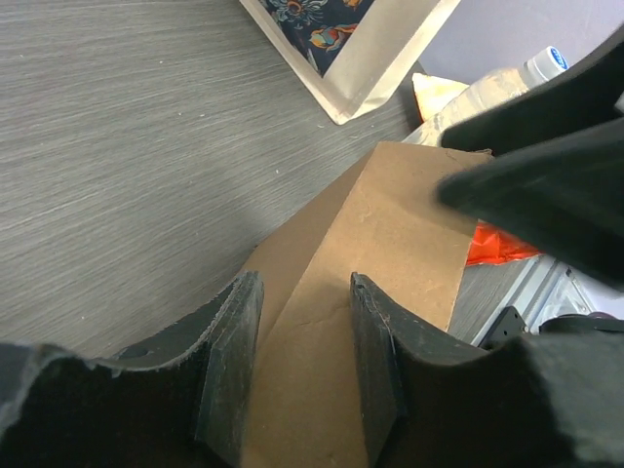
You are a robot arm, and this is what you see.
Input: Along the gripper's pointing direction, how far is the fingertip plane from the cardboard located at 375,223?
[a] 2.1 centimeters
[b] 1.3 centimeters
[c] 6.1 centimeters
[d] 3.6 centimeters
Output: [d]
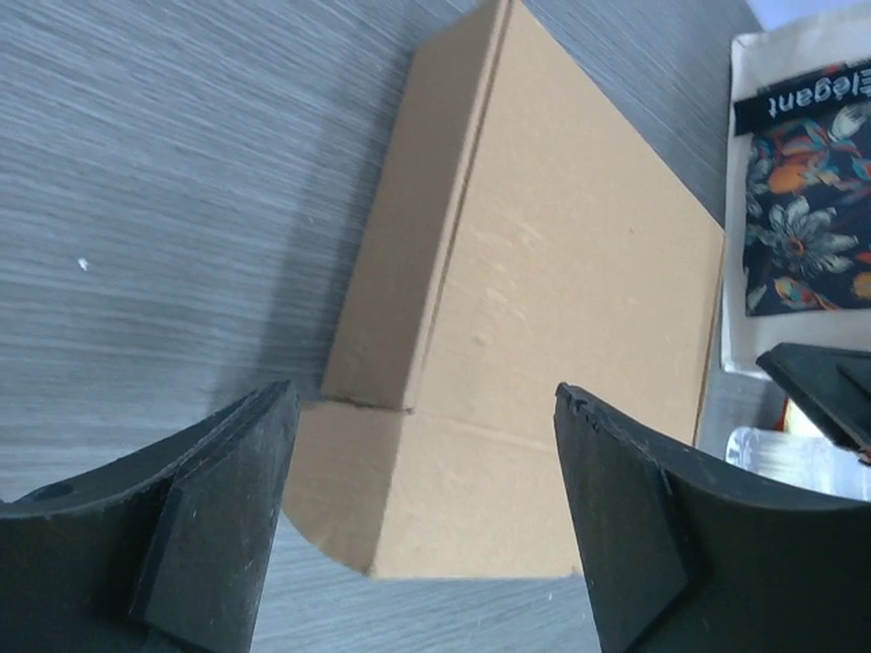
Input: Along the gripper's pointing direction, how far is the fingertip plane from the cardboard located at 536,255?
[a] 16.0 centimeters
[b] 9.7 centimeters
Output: [b]
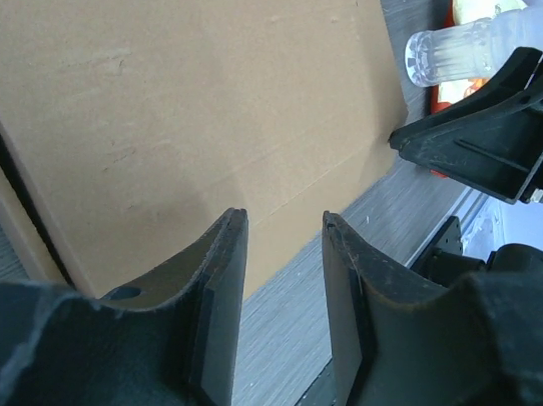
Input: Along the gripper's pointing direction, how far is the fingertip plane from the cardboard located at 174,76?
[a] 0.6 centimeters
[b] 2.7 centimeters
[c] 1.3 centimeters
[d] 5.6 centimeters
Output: [d]
